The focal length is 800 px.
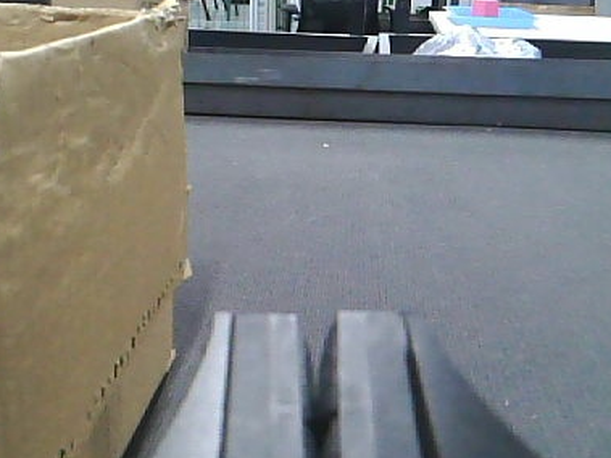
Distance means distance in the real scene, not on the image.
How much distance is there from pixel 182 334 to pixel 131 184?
18.2 cm

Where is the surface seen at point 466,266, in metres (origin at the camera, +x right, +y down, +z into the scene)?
(0.116, 0.027, 0.578)

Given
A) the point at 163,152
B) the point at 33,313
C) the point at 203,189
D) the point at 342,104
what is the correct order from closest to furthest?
the point at 33,313, the point at 163,152, the point at 203,189, the point at 342,104

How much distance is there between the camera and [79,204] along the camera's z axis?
25.7cm

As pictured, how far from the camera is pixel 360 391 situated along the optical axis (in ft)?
0.299

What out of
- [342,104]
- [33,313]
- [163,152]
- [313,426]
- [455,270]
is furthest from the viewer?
[342,104]

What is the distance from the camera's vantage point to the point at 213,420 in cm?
8.8

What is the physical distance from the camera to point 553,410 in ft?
1.372

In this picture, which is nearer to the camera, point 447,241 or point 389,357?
point 389,357

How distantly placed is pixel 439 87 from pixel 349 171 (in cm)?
23.6

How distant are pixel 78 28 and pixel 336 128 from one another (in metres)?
0.588

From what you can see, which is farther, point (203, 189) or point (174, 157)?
point (203, 189)

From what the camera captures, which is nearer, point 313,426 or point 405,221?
point 313,426

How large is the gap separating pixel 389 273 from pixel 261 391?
0.482 metres

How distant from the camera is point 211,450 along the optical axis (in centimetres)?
8.4

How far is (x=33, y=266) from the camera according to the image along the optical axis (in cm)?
22.3

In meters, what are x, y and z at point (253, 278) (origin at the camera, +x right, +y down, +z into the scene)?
(-0.035, 0.034, 0.559)

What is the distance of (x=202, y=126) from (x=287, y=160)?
0.176 metres

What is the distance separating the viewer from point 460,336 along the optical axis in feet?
1.603

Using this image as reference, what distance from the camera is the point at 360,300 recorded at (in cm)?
53.0

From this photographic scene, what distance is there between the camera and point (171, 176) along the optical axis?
38.4 cm

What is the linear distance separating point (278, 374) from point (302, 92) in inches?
34.80

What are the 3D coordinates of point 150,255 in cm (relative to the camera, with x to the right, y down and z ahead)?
(-6.8, 1.2, 35.7)
